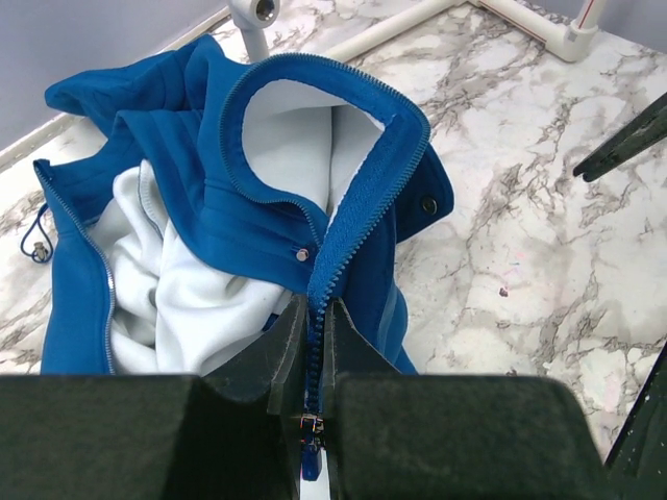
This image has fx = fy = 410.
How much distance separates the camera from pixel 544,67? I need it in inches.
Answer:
21.9 in
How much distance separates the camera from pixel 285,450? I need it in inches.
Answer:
2.8 in
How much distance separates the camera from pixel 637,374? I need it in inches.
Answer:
14.2 in
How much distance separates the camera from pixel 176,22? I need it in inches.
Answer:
24.5 in
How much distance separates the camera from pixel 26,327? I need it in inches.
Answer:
16.1 in
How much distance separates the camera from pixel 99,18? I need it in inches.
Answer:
21.2 in
